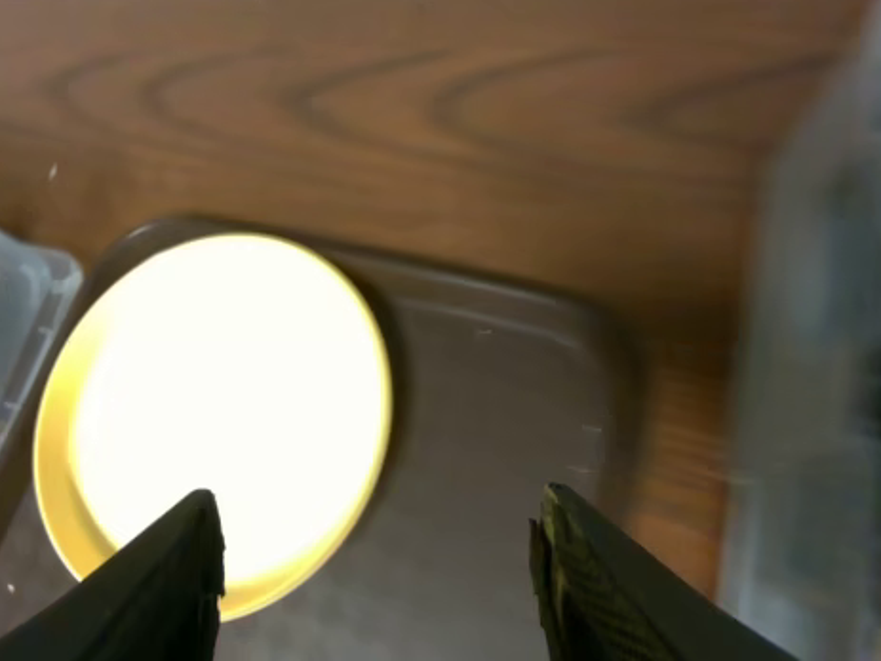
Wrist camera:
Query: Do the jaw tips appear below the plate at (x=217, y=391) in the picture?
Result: yes
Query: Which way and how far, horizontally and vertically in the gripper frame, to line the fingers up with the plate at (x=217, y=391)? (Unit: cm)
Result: 7.6 to the left, 9.2 down
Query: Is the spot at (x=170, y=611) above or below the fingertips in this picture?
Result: below
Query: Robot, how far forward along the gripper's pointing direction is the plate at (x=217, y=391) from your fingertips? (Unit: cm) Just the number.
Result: 19.5
